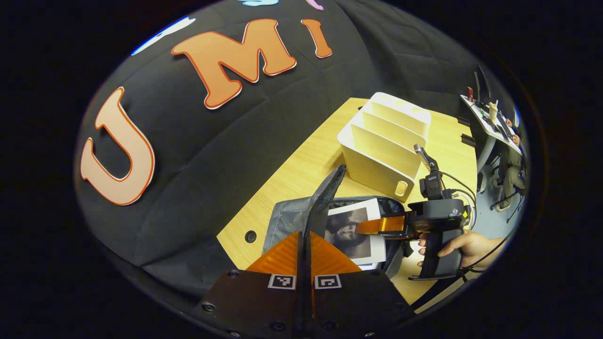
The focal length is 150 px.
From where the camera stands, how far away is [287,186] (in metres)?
0.58

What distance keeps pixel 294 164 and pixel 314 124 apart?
25.4 centimetres

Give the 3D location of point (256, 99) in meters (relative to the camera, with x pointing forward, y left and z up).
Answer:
(0.410, 0.138, 0.262)

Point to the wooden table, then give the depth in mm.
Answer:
(301,165), 623 mm

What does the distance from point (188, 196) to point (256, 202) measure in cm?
27.8

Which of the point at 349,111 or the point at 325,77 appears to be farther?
the point at 349,111

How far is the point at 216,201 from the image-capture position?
1.570 feet

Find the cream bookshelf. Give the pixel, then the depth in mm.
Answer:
(382, 155), 415 mm

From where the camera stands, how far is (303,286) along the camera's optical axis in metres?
0.06

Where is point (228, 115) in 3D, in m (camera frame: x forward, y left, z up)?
(0.368, 0.208, 0.186)

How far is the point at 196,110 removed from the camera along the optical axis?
0.29 m

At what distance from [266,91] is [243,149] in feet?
0.78

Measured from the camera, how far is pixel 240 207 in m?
0.58

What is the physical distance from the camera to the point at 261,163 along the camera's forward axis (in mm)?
564

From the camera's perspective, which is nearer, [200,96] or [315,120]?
[200,96]

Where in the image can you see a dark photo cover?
(351, 228)

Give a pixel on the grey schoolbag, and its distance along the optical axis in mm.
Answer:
[284,221], 453 mm

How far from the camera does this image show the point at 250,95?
0.39 metres

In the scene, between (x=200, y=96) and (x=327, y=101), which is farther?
(x=327, y=101)

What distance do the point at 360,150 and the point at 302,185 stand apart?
0.25 m

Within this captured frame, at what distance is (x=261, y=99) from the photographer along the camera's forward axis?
42.2 cm
